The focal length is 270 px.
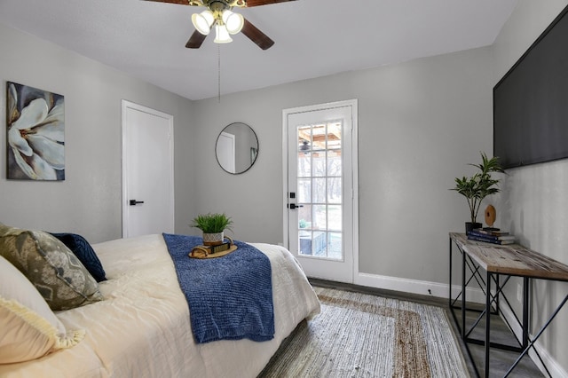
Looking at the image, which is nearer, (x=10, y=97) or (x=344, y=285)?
(x=10, y=97)

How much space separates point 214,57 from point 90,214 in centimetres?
209

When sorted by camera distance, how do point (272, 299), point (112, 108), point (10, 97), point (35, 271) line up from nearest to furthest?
1. point (35, 271)
2. point (272, 299)
3. point (10, 97)
4. point (112, 108)

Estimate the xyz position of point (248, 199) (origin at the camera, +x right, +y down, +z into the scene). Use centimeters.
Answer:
(-49, 14, 375)

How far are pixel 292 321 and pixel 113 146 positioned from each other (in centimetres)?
268

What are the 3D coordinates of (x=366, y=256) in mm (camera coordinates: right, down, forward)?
(942, 779, 3072)

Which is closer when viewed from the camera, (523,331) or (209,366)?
(209,366)

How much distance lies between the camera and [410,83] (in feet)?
9.41

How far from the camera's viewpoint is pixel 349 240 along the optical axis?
3139mm

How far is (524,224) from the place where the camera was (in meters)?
1.92

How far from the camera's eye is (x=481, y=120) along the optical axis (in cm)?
260

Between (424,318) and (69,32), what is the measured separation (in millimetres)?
3935

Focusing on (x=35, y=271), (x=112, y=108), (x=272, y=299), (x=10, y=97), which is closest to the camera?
(x=35, y=271)

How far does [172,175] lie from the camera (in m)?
3.79

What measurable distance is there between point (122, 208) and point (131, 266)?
5.86 ft

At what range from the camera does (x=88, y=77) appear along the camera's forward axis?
2.77 metres

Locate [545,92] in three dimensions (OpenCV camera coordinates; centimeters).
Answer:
(155, -57, 159)

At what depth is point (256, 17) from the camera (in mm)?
2158

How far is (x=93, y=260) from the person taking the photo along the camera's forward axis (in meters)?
1.40

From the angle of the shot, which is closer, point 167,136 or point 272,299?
point 272,299

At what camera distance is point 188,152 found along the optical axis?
4.07 meters

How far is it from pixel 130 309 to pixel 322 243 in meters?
2.48

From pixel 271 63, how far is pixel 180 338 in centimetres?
276
